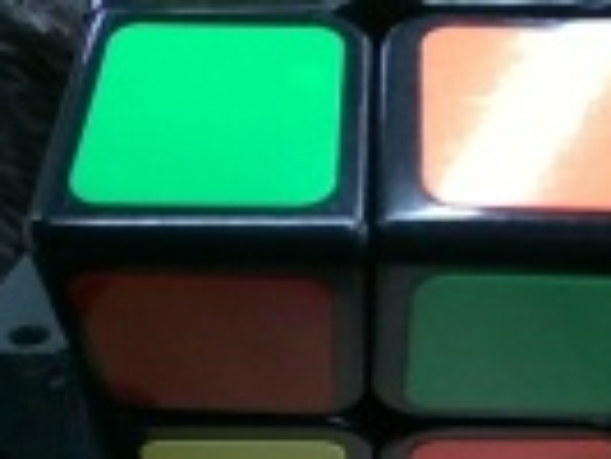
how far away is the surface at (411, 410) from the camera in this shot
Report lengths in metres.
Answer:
Approximately 0.076 m.
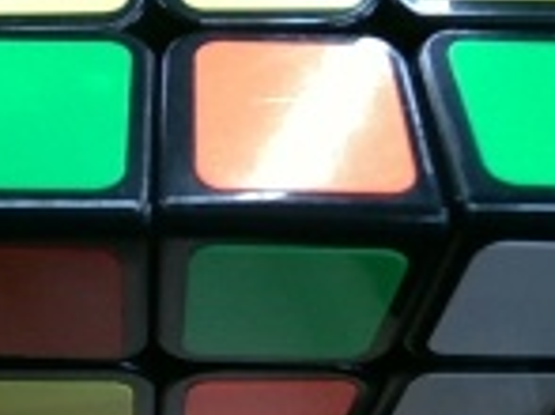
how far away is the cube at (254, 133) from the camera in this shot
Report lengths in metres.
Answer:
Approximately 0.067 m.
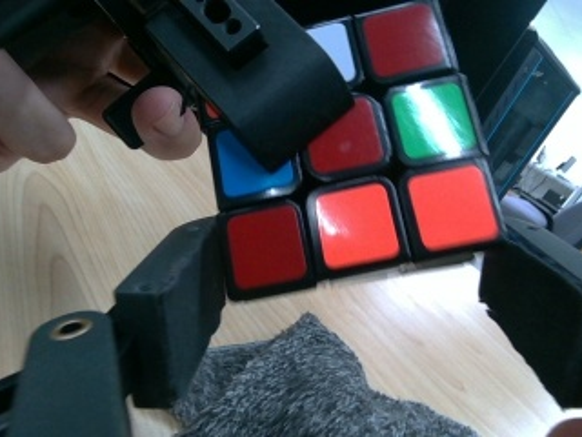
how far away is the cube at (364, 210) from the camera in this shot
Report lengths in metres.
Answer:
Approximately 0.065 m.
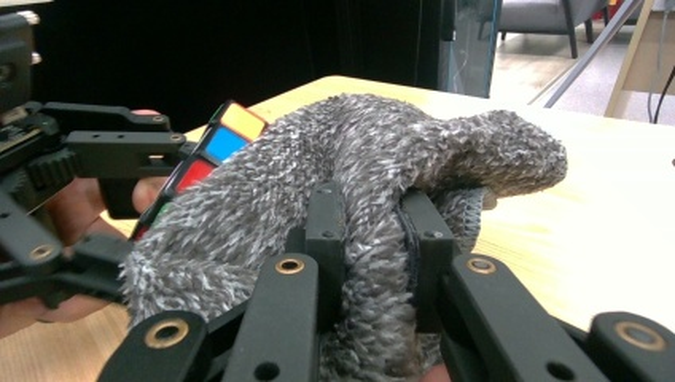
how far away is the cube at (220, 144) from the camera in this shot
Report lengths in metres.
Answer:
Approximately 0.172 m.
